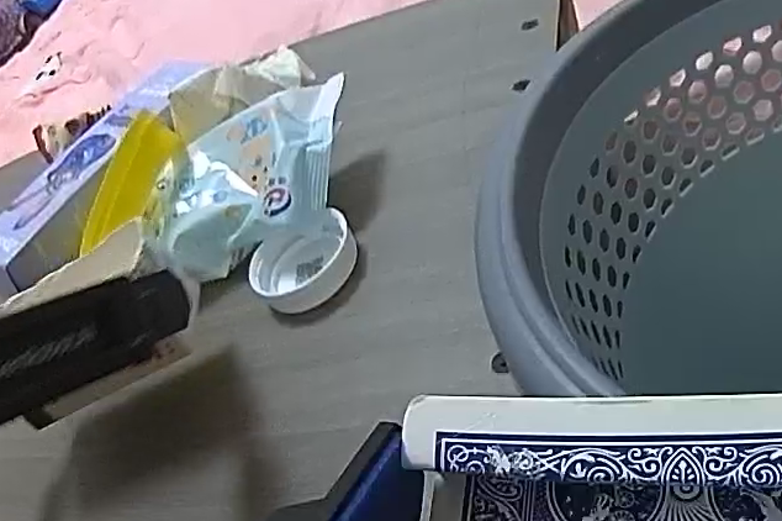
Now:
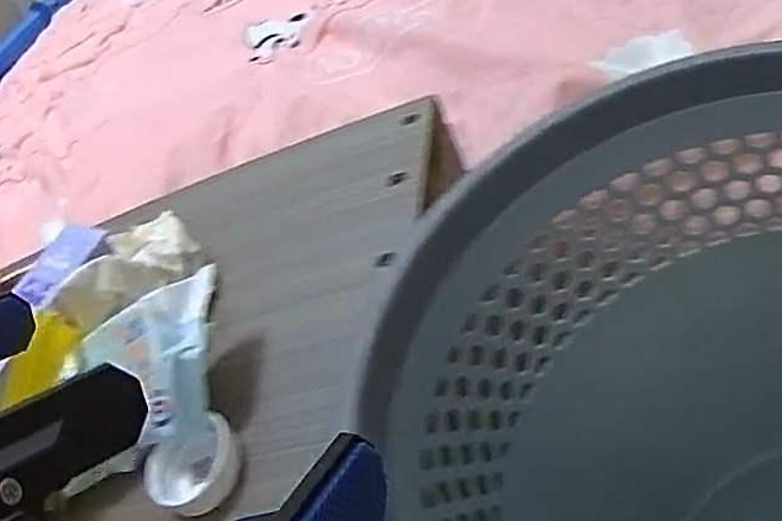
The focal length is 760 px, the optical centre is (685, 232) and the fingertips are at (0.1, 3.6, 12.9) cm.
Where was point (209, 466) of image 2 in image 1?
[319, 265]
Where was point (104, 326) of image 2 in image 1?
[217, 129]
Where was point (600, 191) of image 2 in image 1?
[733, 42]
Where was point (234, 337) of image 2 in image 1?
[353, 154]
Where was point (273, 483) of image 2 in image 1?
[395, 275]
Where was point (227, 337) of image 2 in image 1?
[346, 153]
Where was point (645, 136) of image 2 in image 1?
out of view
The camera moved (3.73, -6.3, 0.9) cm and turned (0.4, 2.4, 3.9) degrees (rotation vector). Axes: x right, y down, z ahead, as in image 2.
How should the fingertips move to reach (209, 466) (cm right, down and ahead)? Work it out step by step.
Match in image 1: (319, 265)
Lens distortion: too large to triangulate
Depth by eye ~ 22.8 cm
Right of the camera ~ -17.4 cm
Down from the camera ~ 8.5 cm
Offset = (right, down, depth) - fingertips = (-17.4, 8.5, 22.8) - (0.1, 3.6, 12.9) = (-17.5, 4.9, 9.9) cm
Between the fingers? no
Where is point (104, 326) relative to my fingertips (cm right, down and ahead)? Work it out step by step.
Match in image 1: (217, 129)
Lens distortion: too large to triangulate
Depth by eye ~ 23.8 cm
Right of the camera ~ -23.4 cm
Down from the camera ~ 3.8 cm
Offset = (right, down, depth) - fingertips = (-23.4, 3.8, 23.8) - (0.1, 3.6, 12.9) = (-23.5, 0.2, 10.9) cm
Between the fingers? no
